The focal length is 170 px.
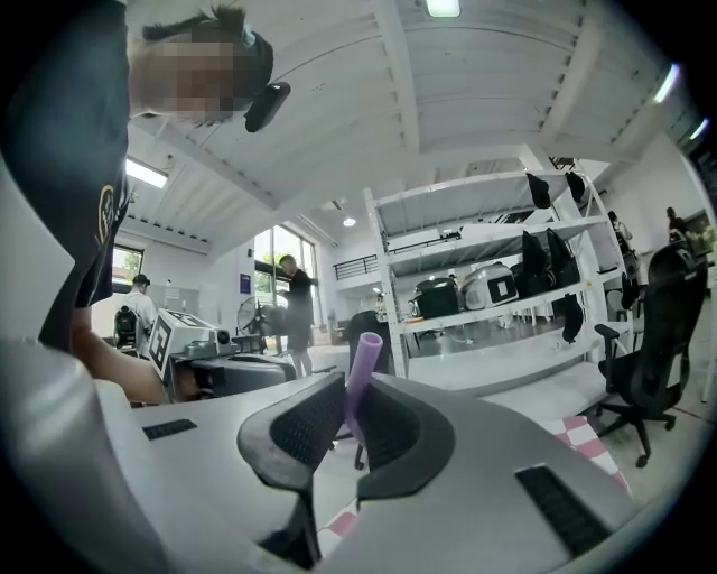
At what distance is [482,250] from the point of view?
45.54 inches

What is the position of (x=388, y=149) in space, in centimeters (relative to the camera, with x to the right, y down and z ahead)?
(37.1, -174.5, 178.1)

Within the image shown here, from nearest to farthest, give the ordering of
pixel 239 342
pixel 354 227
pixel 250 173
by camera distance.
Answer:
1. pixel 250 173
2. pixel 239 342
3. pixel 354 227

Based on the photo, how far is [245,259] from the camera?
12.696ft

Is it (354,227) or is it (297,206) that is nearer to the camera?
(297,206)

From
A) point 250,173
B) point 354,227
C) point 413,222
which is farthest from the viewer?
point 354,227

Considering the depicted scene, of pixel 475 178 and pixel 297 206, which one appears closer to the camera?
pixel 475 178

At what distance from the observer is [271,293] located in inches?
185.51

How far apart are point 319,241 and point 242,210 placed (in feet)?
16.619

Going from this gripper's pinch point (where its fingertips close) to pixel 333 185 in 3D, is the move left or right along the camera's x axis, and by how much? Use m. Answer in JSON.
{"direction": "left", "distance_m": 0.330}

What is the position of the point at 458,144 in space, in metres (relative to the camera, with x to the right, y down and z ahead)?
(1.220, -1.752, 1.517)

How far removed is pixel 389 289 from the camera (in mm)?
1050

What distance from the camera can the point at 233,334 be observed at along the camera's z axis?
3145 mm

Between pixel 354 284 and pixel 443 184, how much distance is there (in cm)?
627.2

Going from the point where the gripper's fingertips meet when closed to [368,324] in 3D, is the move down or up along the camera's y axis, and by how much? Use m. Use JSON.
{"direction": "down", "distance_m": 0.308}

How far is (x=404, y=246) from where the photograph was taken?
618.4 cm

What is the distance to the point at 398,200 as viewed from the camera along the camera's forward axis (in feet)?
3.754

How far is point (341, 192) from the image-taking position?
6.588ft

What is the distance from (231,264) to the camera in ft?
11.279

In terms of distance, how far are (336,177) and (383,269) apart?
5.489 ft

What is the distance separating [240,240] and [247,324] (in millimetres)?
1873

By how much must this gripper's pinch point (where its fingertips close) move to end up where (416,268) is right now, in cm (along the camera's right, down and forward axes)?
(49.4, -21.3, 128.2)

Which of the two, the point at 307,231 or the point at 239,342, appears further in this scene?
the point at 307,231

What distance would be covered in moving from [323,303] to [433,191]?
20.028 feet

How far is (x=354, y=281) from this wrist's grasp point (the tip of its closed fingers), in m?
7.130

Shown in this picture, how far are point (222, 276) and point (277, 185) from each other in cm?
250.1

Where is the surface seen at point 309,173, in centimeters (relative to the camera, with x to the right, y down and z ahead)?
(-66.3, -154.4, 198.8)
